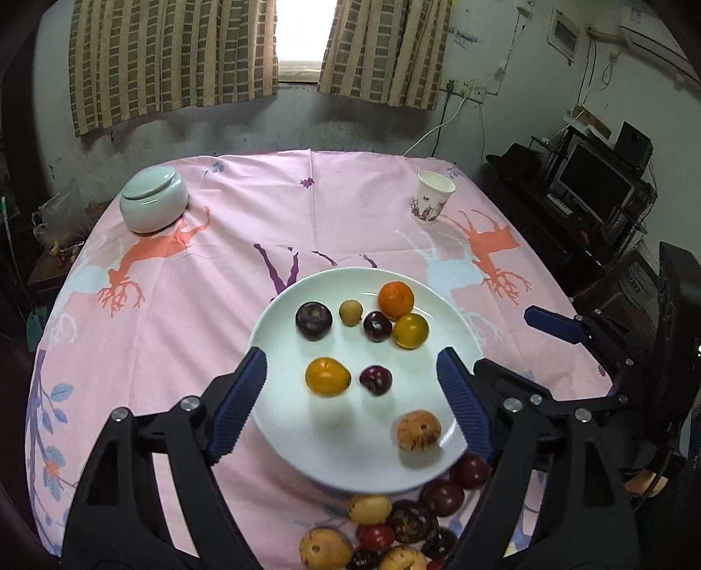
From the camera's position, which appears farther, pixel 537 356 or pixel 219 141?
pixel 219 141

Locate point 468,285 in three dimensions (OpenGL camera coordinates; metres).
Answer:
(0.182, -0.011, -0.388)

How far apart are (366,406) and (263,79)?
3.356 ft

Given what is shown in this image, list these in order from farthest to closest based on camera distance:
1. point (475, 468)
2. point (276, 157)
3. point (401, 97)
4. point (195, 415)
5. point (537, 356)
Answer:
point (401, 97), point (276, 157), point (537, 356), point (475, 468), point (195, 415)

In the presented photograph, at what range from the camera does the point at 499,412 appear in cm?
6.8

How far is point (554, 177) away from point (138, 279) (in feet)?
5.92

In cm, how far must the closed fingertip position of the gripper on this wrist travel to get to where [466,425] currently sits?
6.8

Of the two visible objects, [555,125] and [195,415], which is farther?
[555,125]

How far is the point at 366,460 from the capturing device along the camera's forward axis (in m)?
0.21

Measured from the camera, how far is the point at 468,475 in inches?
7.30

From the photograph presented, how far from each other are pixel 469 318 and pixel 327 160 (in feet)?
1.53

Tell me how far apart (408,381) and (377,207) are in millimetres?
330

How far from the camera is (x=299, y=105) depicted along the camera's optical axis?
888mm

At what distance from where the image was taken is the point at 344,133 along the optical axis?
1.02 m

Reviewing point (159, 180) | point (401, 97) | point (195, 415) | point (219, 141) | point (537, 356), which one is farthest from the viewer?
point (219, 141)

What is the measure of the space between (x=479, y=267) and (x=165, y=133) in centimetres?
119.8

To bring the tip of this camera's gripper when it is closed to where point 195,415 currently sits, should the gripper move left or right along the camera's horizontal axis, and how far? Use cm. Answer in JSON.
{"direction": "left", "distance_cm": 4.8}

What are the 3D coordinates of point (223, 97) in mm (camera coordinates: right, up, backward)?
(-447, 636, -710)

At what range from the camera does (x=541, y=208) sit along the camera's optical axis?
89.3 cm

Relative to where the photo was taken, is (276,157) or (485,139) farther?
(485,139)

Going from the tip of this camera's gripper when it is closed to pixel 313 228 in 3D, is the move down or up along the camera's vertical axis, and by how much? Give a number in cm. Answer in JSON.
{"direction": "up", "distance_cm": 11.7}

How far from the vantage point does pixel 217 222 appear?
40.4 cm

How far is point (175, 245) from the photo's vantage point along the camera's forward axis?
1.184 ft

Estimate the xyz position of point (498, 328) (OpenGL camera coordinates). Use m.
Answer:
(0.212, -0.072, -0.340)

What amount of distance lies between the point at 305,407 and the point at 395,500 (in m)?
0.13

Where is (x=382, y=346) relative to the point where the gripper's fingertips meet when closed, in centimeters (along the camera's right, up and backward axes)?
(3.7, -4.3, -17.2)

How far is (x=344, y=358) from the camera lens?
286mm
